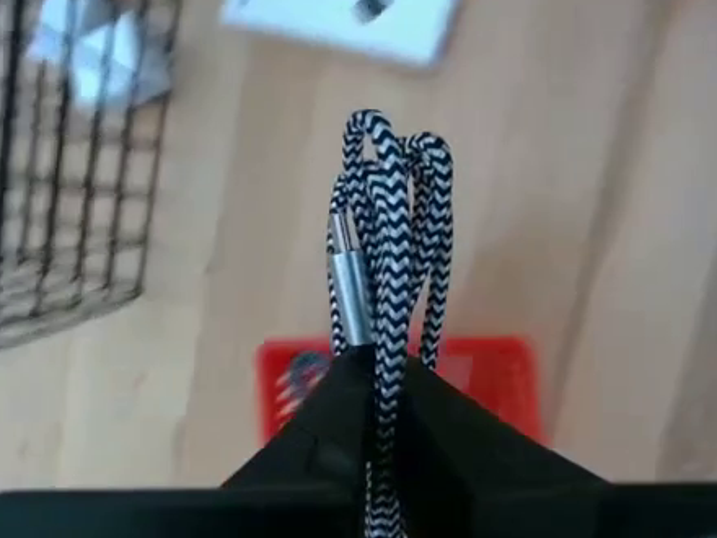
1. the depth at the spot at pixel x=388, y=33?
roughly 25 cm
2. Going by depth from the camera, is the spot at pixel x=356, y=95 the nearer one relative to the spot at pixel x=20, y=180?
yes
3. 10 cm: is the spot at pixel x=194, y=400 farther than that from the camera?
yes
4. What's the camera's distance to the spot at pixel x=118, y=339?
roughly 31 cm
5. How much distance separates the camera from the spot at pixel x=408, y=410?
roughly 8 cm
